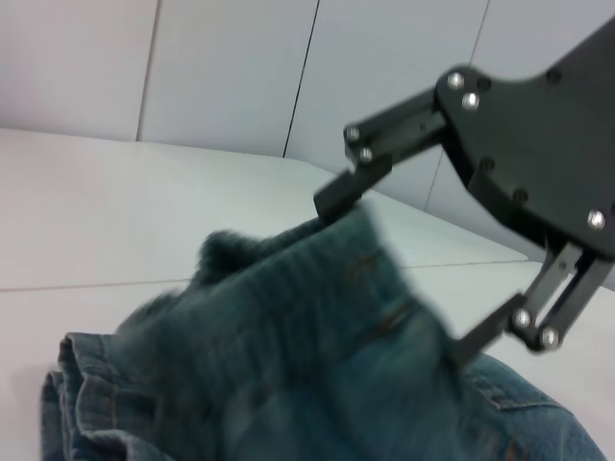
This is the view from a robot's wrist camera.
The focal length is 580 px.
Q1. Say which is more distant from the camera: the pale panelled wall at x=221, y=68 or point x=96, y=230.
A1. pale panelled wall at x=221, y=68

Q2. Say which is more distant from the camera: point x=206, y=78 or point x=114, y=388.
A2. point x=206, y=78

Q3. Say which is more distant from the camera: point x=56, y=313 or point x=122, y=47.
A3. point x=122, y=47

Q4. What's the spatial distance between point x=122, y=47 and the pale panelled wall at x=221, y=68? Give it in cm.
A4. 20.0

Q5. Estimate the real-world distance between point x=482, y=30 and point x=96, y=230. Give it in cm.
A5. 74.8

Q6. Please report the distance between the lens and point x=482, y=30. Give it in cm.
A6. 100.3

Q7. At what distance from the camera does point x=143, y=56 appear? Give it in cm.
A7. 101.4

